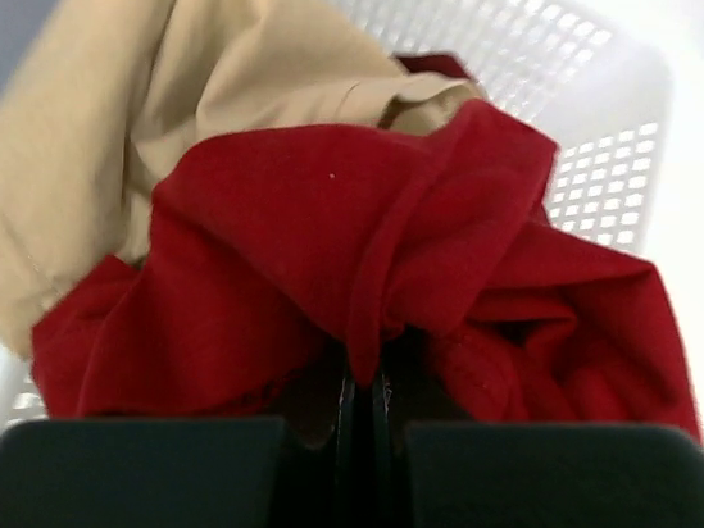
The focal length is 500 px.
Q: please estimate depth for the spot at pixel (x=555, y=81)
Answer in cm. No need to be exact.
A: ~31 centimetres
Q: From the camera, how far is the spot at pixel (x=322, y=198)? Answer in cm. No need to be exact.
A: ~12 centimetres
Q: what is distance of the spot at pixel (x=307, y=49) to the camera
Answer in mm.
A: ~200 millimetres
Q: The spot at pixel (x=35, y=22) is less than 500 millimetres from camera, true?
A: Yes
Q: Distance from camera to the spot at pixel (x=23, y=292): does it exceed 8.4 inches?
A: No
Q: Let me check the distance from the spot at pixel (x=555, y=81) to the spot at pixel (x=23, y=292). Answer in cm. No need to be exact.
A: ~30 centimetres
